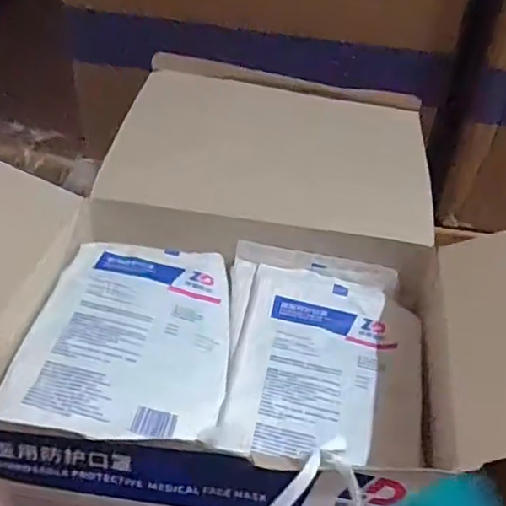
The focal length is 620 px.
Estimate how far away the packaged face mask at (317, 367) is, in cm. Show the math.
Edge pixels: (229, 367), (420, 367)
Real span ≈ 13.1 cm
Span in the image = 420 - 229 = 191 px
Distance = focal length * real span / span in the image = 620 * 13.1 / 191 = 42.5 cm
